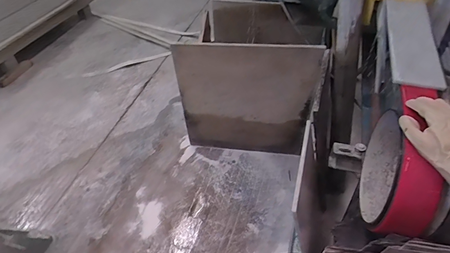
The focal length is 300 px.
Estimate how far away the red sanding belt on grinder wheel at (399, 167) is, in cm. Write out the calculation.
Edges: (414, 86), (398, 234)
Actual size ≈ 33.6 cm
Size in pixels = √((414 - 398)² + (234 - 86)²) = 149 px
Depth = focal length · actual size / size in pixels = 300 · 33.6 / 149 = 67.7 cm
